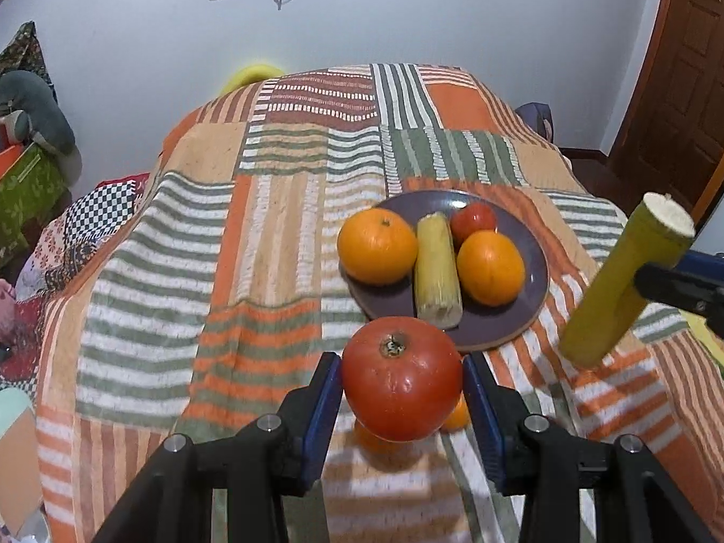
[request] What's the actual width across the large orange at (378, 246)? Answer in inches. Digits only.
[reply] 2.6
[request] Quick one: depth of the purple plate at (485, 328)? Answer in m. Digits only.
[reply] 0.263
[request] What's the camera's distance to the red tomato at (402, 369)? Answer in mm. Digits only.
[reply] 105
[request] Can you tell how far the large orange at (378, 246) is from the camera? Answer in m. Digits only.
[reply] 0.254
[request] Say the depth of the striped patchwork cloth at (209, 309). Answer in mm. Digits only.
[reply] 258
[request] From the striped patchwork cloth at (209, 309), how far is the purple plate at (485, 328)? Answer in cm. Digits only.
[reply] 24.3
